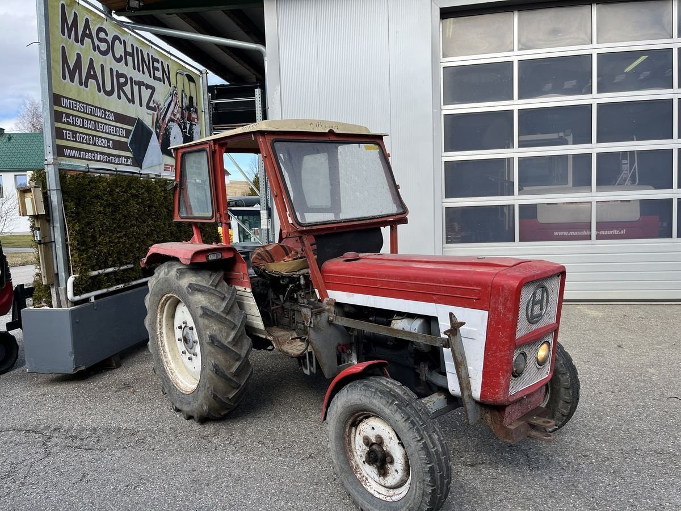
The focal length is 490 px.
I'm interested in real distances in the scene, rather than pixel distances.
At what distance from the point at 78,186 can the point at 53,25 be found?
1486 mm

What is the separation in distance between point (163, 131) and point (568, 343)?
5.65 m

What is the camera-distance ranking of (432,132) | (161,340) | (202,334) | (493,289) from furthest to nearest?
(432,132)
(161,340)
(202,334)
(493,289)

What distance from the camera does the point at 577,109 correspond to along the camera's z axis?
694 cm

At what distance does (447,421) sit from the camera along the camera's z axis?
3.53 meters

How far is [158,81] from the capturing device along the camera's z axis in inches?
254

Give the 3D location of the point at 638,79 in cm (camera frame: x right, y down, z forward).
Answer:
(417, -246, 683)

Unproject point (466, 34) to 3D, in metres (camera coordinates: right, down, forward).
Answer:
(1.84, -3.22, 7.14)

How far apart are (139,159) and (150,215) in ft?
2.39

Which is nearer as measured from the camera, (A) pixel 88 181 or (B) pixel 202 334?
(B) pixel 202 334

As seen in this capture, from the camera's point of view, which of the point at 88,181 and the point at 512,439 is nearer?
the point at 512,439

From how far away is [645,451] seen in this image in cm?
310

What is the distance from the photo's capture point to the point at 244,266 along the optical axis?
3.66 m

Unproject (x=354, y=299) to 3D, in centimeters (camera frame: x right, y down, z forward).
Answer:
(9, 28, 310)

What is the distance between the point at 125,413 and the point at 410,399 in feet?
8.44

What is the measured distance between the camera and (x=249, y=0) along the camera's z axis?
26.4 feet

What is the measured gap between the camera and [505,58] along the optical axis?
7008 millimetres

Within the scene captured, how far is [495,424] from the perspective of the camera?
2.56m

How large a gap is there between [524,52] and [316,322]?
226 inches

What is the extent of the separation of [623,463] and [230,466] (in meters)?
2.40

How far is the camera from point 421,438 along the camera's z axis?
228 centimetres

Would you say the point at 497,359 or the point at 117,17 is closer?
the point at 497,359

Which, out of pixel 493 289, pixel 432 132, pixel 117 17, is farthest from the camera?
pixel 117 17
